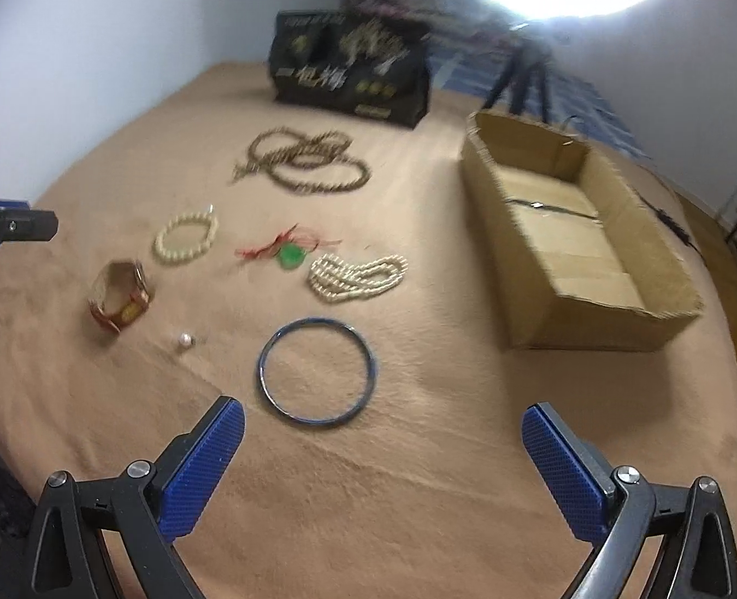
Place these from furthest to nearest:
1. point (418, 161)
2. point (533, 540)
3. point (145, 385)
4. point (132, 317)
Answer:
point (418, 161)
point (132, 317)
point (145, 385)
point (533, 540)

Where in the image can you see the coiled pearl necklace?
(358, 277)

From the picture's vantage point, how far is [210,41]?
50.4 cm

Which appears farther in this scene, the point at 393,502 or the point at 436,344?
the point at 436,344

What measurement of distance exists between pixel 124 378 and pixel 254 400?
0.333ft

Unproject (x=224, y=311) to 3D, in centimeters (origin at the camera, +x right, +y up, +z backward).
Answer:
(-9.9, -0.8, -21.7)

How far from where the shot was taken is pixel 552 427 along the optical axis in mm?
84

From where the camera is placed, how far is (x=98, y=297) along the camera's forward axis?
21.6 centimetres

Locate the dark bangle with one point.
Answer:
(318, 372)

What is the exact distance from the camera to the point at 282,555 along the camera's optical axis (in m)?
0.133

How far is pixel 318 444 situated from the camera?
0.171 m

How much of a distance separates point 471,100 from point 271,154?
39.0 cm

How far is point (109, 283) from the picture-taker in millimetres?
224

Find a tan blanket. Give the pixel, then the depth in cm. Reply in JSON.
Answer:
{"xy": [377, 495], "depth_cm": 15.6}

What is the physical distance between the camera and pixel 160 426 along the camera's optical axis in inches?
6.58

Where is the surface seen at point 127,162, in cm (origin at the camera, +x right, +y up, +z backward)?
(-32.3, 18.3, -33.6)

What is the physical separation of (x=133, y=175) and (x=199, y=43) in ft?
1.376

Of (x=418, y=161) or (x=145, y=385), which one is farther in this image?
(x=418, y=161)

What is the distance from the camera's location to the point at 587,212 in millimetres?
313

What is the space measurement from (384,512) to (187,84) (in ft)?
2.499
